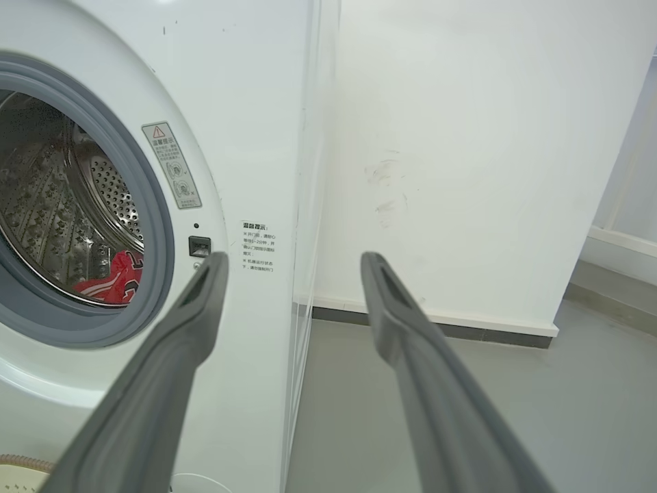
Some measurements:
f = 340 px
**Question:** How much distance separates the camera from the clothes at (116, 281) (centimetres)?
**Answer:** 58.8 centimeters

**Question:** Is the distance from the camera to point (625, 448) smaller than the distance from the camera to point (291, 235)? Answer yes or no.
**Answer:** no

**Question:** Compute the depth difference, point (588, 51) minus point (224, 463). I need it in centimetres.
**Answer:** 34.6 centimeters

**Question:** How far does point (424, 428) lie from the point of view of this shot (centimetres)?
**Answer:** 7.1 centimeters

**Question:** Where along the depth axis is point (33, 27), counting from the camera (centimetres)?
**Answer:** 25.8 centimeters

**Question:** the camera and point (601, 359) more than 70 centimeters apart? Answer yes or no.
**Answer:** yes

**Question:** How far is the clothes at (116, 281) from point (588, 51) (centimetres)?
**Answer:** 112.1 centimeters

